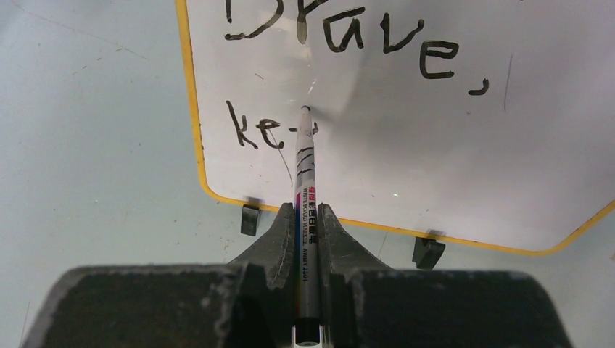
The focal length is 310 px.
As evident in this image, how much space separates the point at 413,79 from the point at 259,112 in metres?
0.093

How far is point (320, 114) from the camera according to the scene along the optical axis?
190 mm

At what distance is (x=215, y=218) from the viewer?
276mm

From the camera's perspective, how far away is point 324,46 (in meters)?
0.162

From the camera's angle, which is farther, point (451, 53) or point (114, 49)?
point (114, 49)

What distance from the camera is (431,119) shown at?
0.183 m

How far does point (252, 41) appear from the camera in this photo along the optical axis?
0.165 metres

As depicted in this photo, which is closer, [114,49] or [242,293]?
[242,293]

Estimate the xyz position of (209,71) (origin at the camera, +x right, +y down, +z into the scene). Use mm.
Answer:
(-58, -60, 180)

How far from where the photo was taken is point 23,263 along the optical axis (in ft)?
0.881

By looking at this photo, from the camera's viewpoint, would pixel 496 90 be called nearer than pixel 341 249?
No

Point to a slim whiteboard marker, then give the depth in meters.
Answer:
(307, 188), 0.130 meters

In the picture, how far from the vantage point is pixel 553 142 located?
0.599 feet

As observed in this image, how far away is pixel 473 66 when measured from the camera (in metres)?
0.159

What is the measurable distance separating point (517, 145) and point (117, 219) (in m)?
0.314

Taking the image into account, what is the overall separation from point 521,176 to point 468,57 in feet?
0.312

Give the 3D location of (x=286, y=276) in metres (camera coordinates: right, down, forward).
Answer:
(-0.005, 0.022, 0.067)

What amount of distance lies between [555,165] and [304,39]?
0.172 m
